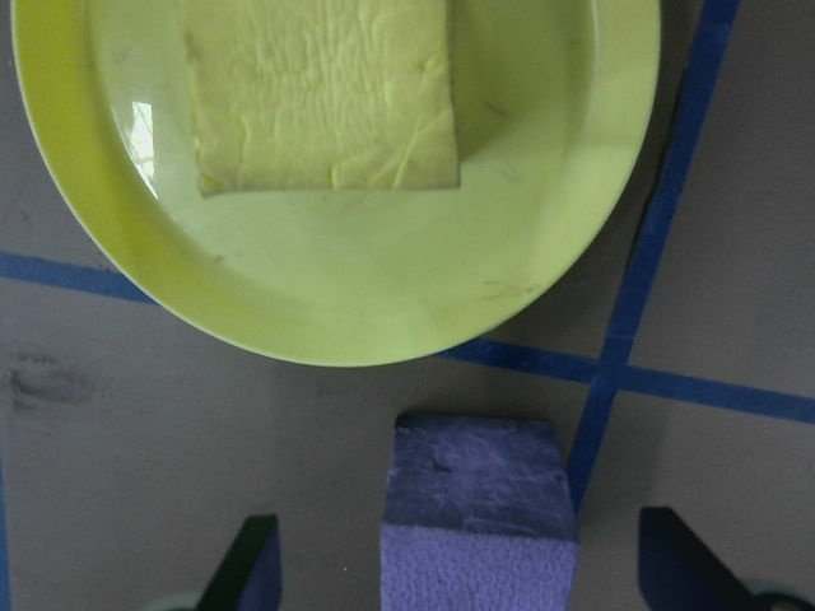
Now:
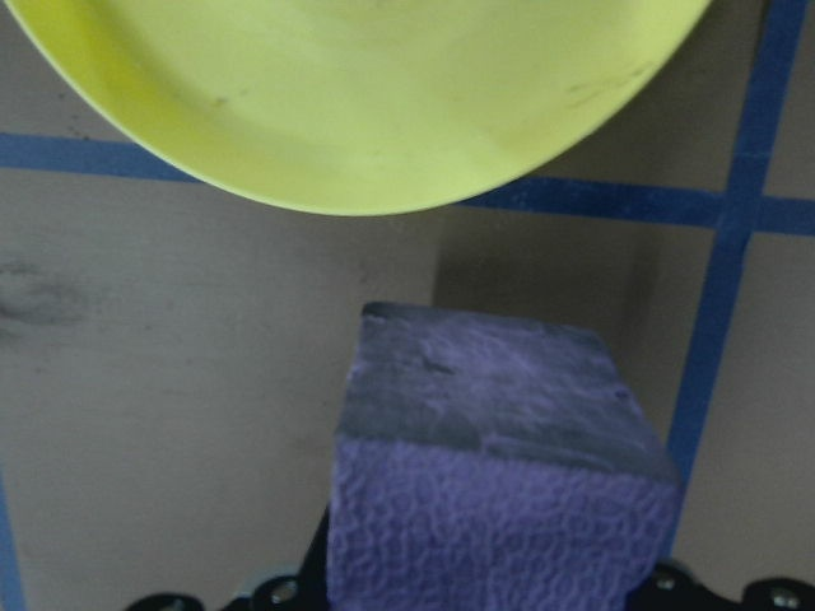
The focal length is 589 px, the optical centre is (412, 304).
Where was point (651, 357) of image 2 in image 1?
hidden
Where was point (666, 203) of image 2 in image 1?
[555, 363]
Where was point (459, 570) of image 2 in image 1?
moved
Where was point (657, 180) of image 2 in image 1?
[549, 346]
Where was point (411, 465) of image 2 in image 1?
moved
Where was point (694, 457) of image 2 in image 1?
hidden
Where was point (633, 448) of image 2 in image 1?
on the gripper
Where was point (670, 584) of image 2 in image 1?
on the gripper
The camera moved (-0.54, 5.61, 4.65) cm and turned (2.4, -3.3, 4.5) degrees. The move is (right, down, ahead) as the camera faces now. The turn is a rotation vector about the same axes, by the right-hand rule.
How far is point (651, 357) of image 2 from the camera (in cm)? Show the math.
Same point in image 1: hidden, so can't triangulate
Depth ≈ 18.6 cm
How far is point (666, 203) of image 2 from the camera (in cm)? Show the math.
Same point in image 1: (555, 363)
Lens distortion: small
With the camera's turn undone = (555, 363) rotated by (-2.4, 3.3, -4.5) degrees = (598, 376)
Shift in y = 376 − 203 = 173 px
Pixels from centre = 376 − 304 = 72 px
Depth = (focal length × move down − pixels from centre × move ahead) / shift = (589 × 5.61 − 72 × 4.65) / 173 = (3304.29 − 334.8) / 173 = 2969.49 / 173 = 17.2 cm
